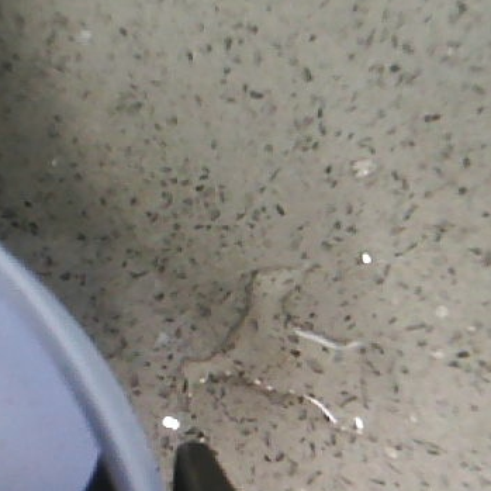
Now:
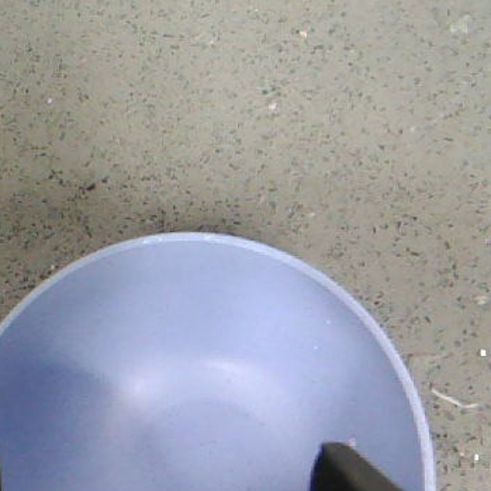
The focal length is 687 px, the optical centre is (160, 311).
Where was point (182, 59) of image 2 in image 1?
out of view
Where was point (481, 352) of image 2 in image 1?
[365, 257]
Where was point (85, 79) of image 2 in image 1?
out of view
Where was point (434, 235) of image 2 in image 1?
[287, 56]
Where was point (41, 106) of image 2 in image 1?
out of view
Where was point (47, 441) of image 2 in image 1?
out of view
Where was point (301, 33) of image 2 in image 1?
out of view
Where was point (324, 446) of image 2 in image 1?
on the gripper
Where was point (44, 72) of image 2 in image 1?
out of view
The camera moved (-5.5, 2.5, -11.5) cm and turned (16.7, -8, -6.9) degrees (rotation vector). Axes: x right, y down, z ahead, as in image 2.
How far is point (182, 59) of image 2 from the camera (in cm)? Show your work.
Same point in image 1: out of view, so can't triangulate
Depth ~ 34.7 cm
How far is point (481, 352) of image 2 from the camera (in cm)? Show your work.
Same point in image 1: (365, 257)
Lens distortion: small
With the camera's turn undone = (365, 257) rotated by (-16.7, 8, 6.9) degrees = (475, 496)
Parallax in y = 496 - 352 = 144 px
Pixels from centre = 496 - 311 = 185 px
Depth = (focal length * move down - pixels from centre * move ahead) / parallax = (687 * 2.5 - 185 * (-11.5)) / 144 = (1717.5 - (-2127.5)) / 144 = 3845 / 144 = 26.7 cm
